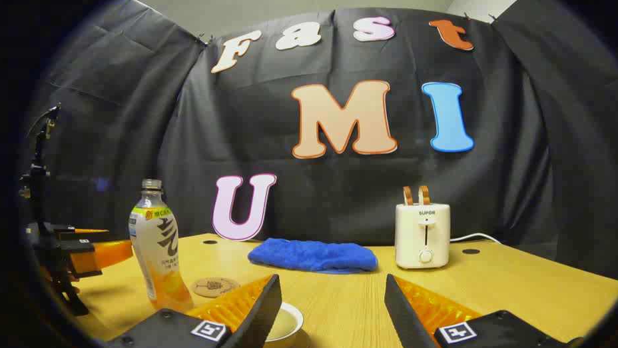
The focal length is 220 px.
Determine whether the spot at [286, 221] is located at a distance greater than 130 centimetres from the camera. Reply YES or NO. NO
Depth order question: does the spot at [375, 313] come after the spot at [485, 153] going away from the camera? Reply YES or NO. NO
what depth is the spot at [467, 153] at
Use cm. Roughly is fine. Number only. 58
